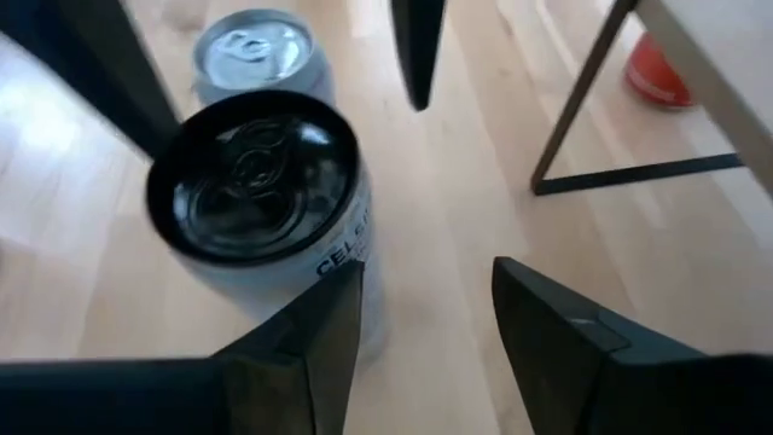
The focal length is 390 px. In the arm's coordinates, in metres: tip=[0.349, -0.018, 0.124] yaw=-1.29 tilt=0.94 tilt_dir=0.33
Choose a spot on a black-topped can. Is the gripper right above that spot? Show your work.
Black-topped can: at (259, 186)
Where the gripper would land: (424, 378)
Gap right in the image ≈ -0.044 m
Gap up in the image ≈ 0.020 m
Image right, in the arm's axes = (cos(yaw), sin(yaw)) = (cos(-1.29), sin(-1.29)) = (0.277, -0.961)
Image up, in the arm's axes = (-sin(yaw), cos(yaw)) = (0.961, 0.277)
Move = gap right * image right + gap up * image up = -0.044 * (0.277, -0.961) + 0.020 * (0.961, 0.277) = (0.007, 0.048) m
Goal = tip + move = (0.349, -0.018) + (0.007, 0.048) = (0.356, 0.030) m
Distance to move = sqrt(0.007^2 + 0.048^2) = 0.049 m
Lined up (within 0.02 m)? 0.049 >= 0.02, so no
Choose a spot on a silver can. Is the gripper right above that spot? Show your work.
Silver can: at (259, 52)
Where the gripper would land: (424, 378)
Gap right in the image ≈ -0.067 m
Gap up in the image ≈ 0.108 m
Image right, in the arm's axes = (cos(yaw), sin(yaw)) = (cos(-1.29), sin(-1.29)) = (0.277, -0.961)
Image up, in the arm's axes = (-sin(yaw), cos(yaw)) = (0.961, 0.277)
Move = gap right * image right + gap up * image up = -0.067 * (0.277, -0.961) + 0.108 * (0.961, 0.277) = (0.085, 0.094) m
Goal = tip + move = (0.349, -0.018) + (0.085, 0.094) = (0.434, 0.076) m
Distance to move = sqrt(0.085^2 + 0.094^2) = 0.127 m
Lined up (within 0.02 m)? 0.127 >= 0.02, so no
